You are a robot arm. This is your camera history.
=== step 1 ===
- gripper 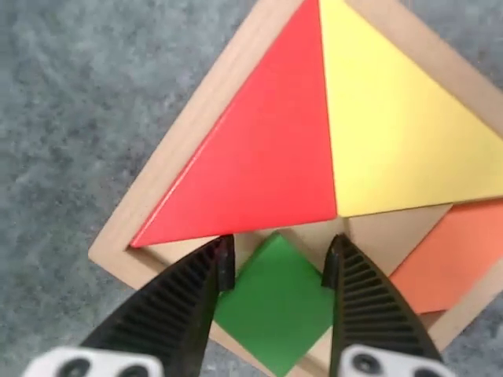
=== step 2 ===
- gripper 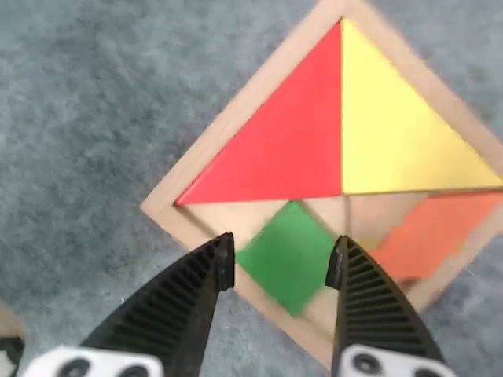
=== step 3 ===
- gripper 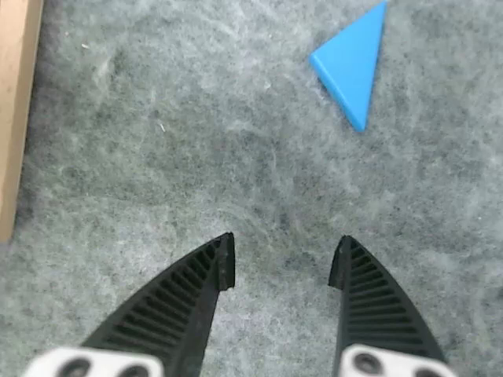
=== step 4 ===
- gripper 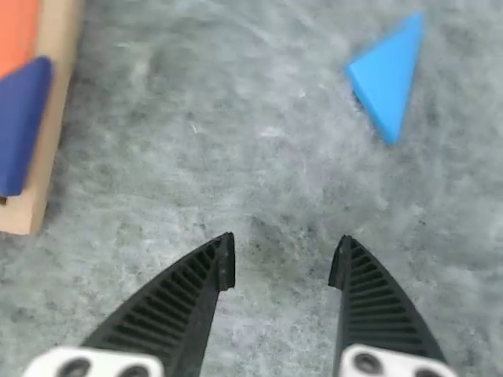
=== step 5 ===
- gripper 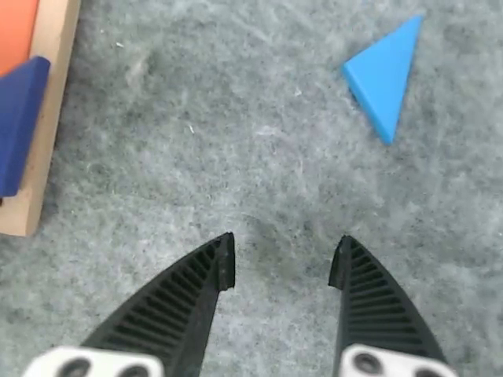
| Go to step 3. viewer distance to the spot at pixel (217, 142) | 138 mm |
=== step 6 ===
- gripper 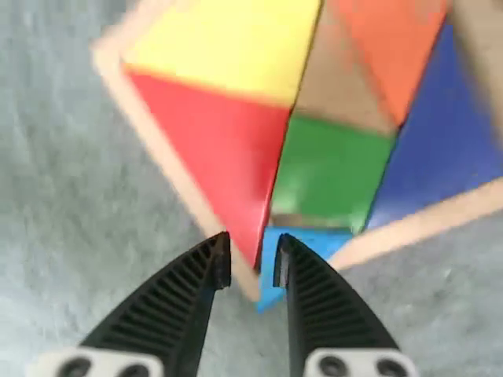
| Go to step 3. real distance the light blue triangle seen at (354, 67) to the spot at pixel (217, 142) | 58 mm |
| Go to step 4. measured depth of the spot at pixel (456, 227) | 145 mm |
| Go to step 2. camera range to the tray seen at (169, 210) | 149 mm |
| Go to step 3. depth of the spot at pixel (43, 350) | 140 mm |
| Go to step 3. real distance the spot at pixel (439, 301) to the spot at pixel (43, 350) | 161 mm |
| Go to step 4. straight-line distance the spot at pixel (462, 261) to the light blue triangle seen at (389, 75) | 81 mm |
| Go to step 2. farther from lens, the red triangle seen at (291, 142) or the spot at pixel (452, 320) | The spot at pixel (452, 320) |
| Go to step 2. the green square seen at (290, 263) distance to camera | 153 mm |
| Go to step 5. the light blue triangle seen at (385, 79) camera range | 131 mm |
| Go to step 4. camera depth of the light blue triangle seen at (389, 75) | 131 mm |
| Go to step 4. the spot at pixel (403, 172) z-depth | 142 mm |
